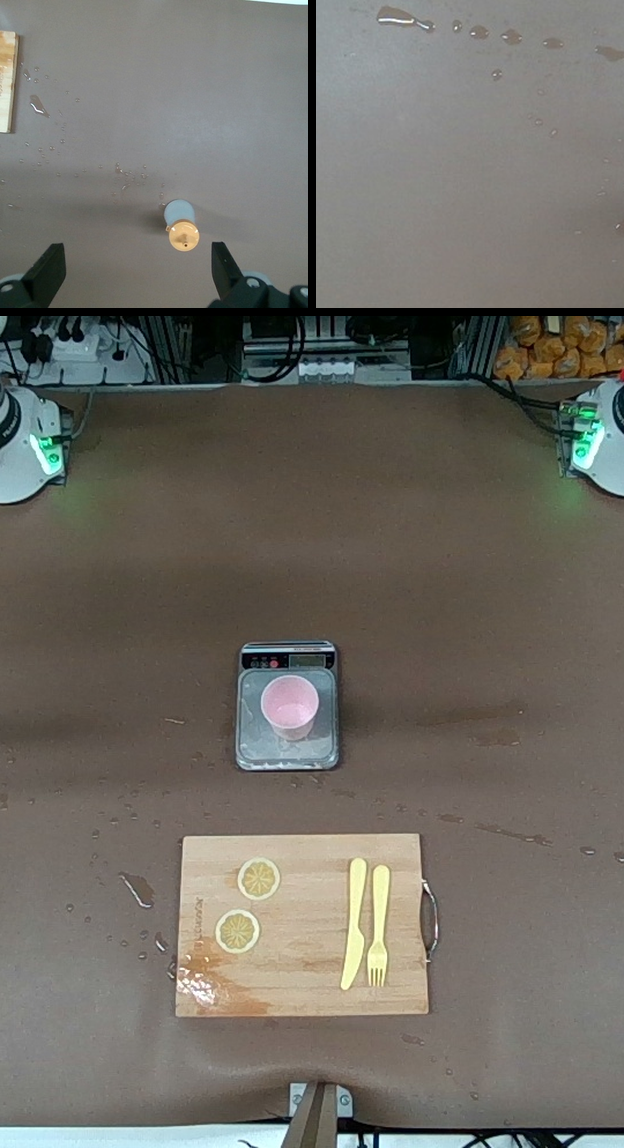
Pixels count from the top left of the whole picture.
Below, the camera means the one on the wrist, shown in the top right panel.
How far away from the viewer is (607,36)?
0.574 m

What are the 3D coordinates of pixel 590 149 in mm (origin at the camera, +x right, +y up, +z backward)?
(140, 5, -593)

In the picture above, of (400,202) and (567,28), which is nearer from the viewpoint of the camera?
(567,28)

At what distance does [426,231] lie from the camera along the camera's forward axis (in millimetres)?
622

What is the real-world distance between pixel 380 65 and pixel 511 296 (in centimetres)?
31.6

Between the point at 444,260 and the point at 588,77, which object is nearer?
the point at 588,77

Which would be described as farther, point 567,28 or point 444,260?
point 444,260

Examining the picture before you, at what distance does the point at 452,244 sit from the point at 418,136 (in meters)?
0.137

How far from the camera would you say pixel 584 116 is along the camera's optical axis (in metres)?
0.588

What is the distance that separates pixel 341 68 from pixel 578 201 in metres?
0.312

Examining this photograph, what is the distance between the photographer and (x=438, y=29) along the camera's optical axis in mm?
588

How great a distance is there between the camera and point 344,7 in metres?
0.593

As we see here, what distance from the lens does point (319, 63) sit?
23.75 inches

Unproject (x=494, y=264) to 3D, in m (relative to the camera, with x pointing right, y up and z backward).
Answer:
(0.030, -0.135, -0.621)

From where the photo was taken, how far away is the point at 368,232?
2.058 feet

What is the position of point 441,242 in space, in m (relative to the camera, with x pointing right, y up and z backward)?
(-0.034, -0.107, -0.622)

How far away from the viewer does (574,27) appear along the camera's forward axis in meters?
0.575

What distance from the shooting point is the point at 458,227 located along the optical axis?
24.32 inches

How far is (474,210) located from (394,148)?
11.8 centimetres

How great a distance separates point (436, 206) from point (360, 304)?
0.160m

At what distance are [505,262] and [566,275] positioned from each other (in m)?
0.077
